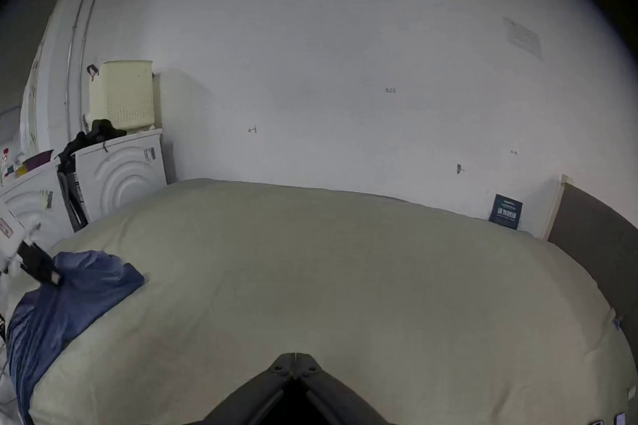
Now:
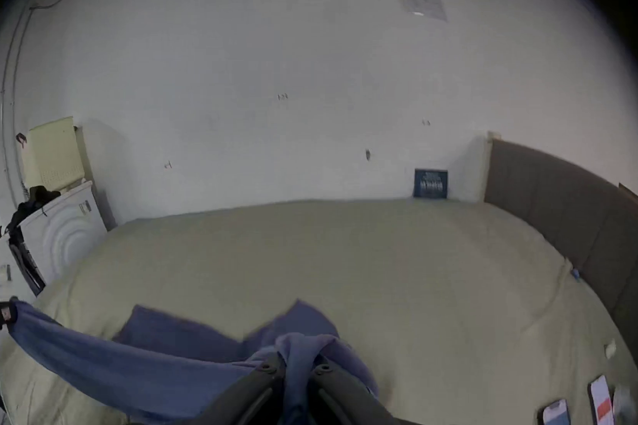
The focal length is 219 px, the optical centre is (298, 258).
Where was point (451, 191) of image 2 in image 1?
[522, 223]
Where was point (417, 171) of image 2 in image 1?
[498, 196]
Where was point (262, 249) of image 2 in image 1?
[367, 233]
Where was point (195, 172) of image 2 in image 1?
[281, 143]
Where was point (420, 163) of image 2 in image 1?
[501, 190]
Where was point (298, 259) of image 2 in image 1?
[408, 251]
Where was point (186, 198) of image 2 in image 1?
[263, 167]
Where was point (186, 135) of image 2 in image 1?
[279, 104]
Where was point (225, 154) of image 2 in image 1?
[318, 132]
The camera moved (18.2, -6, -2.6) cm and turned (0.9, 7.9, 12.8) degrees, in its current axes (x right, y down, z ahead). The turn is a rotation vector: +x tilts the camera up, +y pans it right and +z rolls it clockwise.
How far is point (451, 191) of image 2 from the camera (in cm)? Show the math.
Match in image 1: (522, 223)
Lens distortion: too large to triangulate
Depth ≈ 86.9 cm
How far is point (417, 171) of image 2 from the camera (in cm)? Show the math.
Match in image 1: (498, 196)
Lens distortion: too large to triangulate
Depth ≈ 85.1 cm
